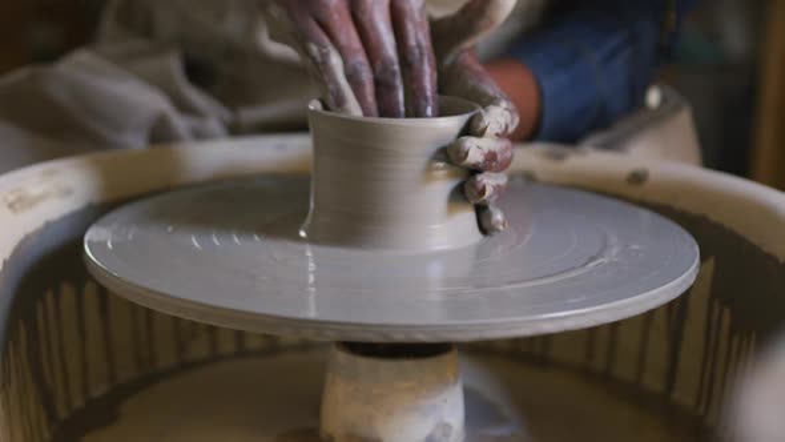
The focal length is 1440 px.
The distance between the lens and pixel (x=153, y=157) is 93.9 cm.
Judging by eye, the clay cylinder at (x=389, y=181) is 76.3 cm from the camera.
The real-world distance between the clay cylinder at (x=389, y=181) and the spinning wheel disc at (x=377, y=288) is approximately 6.8 cm.
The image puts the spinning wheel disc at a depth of 72.3 cm.
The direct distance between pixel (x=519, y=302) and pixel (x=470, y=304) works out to 2.5 cm.
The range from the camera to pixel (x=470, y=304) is 70.3 cm.
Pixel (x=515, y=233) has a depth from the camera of 80.6 cm.
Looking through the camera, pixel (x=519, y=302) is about 70.7 cm away.
